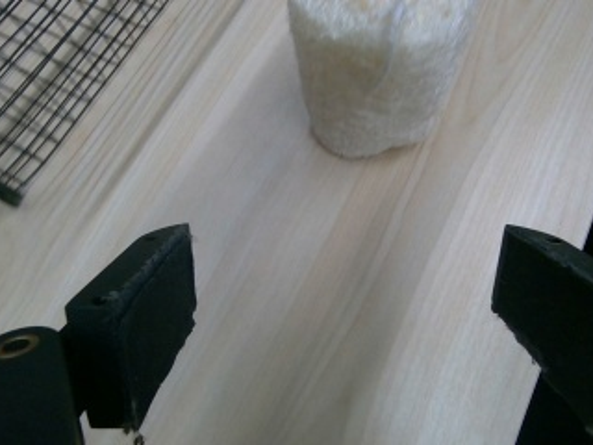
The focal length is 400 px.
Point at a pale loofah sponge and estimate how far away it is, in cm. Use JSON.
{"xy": [378, 47], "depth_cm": 11.7}
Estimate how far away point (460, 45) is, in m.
0.130
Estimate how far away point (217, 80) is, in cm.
21.0
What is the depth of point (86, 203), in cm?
19.3
